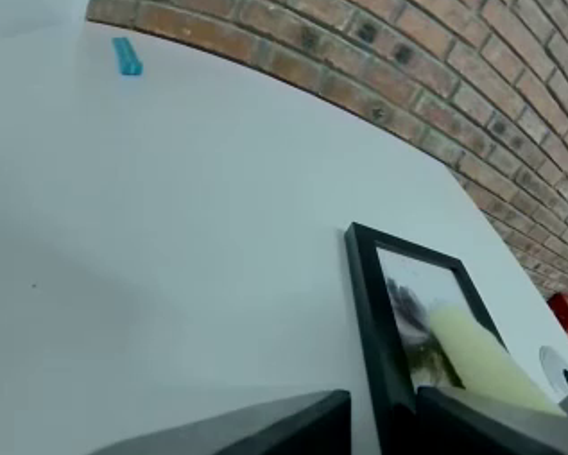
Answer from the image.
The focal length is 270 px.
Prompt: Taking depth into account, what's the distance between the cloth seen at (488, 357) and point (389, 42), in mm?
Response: 536 mm

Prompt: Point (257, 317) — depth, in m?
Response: 0.121 m

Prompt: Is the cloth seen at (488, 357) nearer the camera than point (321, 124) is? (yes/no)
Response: yes

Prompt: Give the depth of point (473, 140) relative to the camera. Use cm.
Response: 51.1 cm

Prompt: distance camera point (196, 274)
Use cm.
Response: 13.0 cm

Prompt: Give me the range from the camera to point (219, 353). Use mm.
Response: 104 mm

